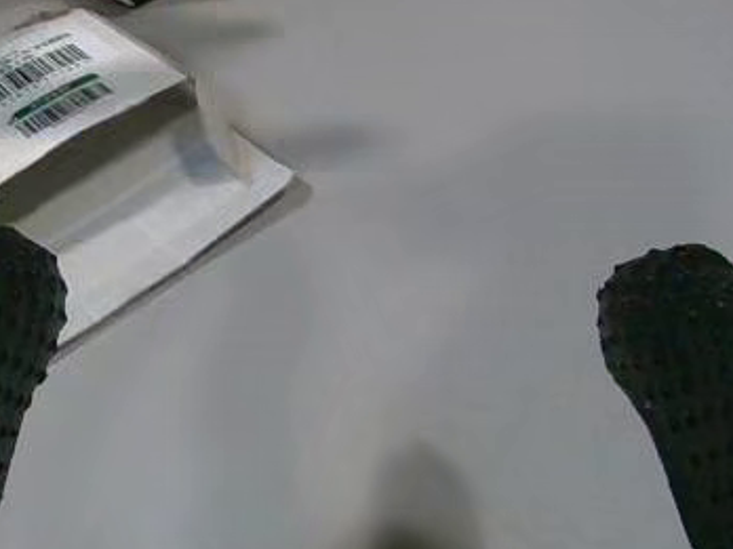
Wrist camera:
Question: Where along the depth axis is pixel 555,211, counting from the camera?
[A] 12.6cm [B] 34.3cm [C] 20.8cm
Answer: C

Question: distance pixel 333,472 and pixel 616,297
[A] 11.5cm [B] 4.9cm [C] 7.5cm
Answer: C

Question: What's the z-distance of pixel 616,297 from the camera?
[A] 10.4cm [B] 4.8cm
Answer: A

